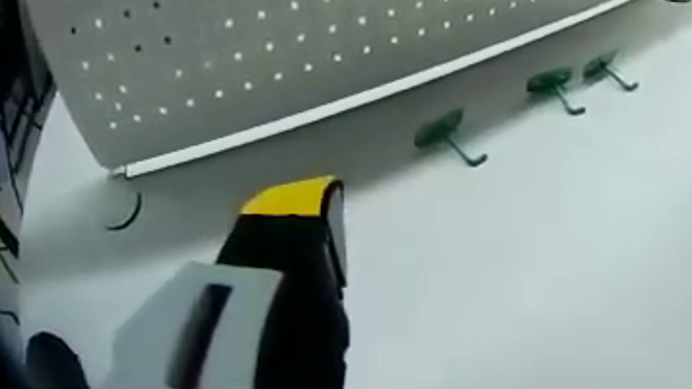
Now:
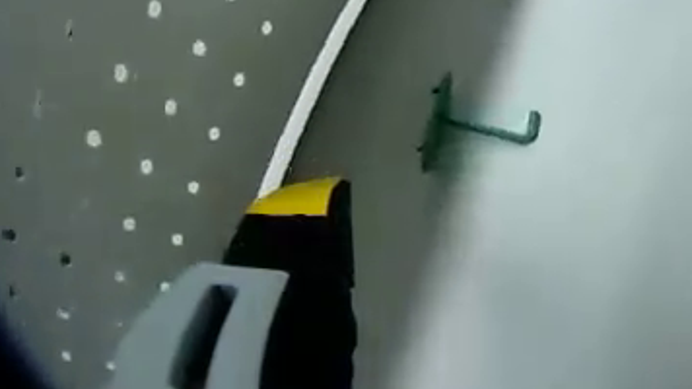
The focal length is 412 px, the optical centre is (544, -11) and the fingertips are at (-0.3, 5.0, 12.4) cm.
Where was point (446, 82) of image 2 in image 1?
[457, 115]
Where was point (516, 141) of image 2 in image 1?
[466, 161]
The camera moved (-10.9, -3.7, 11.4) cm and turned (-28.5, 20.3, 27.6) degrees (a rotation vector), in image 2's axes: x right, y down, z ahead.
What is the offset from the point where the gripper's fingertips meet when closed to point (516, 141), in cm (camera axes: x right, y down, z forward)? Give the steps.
In image 1: (466, 161)
Lens distortion: noticeable, but triangulation still works here
With the camera's turn undone = (466, 161) rotated by (28.5, -20.3, -27.6) degrees = (362, 11)
Parallax in x = 362 − 516 = -154 px
Pixels from centre = 362 − 544 = -182 px
Depth = (focal length × move right − pixels from centre × move ahead) ÷ parallax = (412 × (-10.9) − (-182) × 11.4) ÷ (-154) = (-4490.8 − (-2074.8)) ÷ (-154) = -2416 ÷ (-154) = 15.7 cm
Right of the camera ≈ -1.2 cm
Down from the camera ≈ 6.0 cm
Offset = (right, down, depth) − fingertips = (-1.2, 6.0, 15.7) − (-0.3, 5.0, 12.4) = (-0.9, 1.0, 3.3) cm
Is that point where the fingertips would close? no
